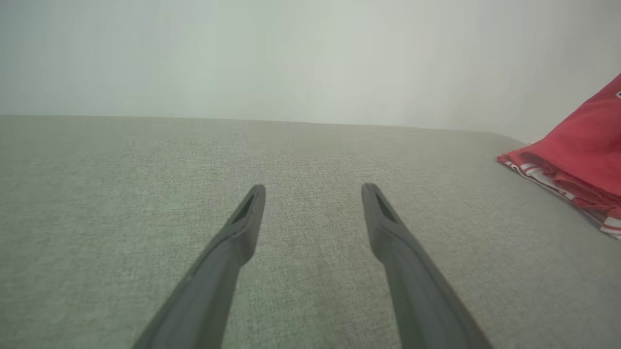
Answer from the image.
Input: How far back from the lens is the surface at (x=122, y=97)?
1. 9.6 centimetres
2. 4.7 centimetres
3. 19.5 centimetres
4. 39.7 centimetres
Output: 4
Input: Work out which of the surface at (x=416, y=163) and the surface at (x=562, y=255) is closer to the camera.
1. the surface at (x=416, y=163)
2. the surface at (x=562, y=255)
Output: 2
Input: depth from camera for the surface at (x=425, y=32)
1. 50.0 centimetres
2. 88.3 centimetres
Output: 1
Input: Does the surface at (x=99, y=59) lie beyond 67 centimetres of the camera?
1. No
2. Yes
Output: 1
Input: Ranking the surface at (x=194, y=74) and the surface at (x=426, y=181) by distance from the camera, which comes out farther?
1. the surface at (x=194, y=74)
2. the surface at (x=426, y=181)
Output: 1
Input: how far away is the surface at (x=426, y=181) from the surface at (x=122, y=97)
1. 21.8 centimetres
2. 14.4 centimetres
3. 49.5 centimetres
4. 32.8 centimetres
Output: 3
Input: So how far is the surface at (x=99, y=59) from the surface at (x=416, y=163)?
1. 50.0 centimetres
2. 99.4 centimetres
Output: 1
